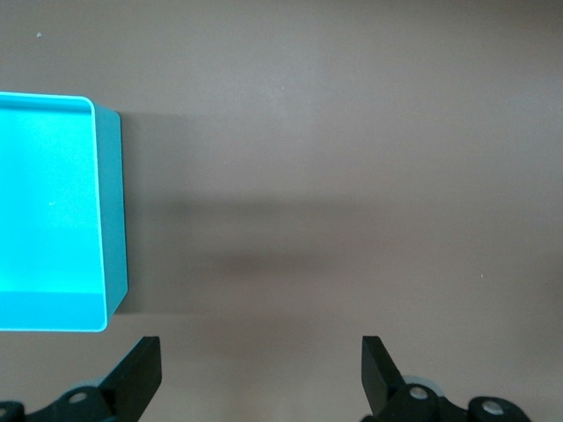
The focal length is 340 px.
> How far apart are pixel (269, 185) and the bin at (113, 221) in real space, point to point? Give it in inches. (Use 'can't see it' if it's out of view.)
Straight line: 9.5 inches.
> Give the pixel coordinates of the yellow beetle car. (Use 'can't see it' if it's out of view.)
can't see it
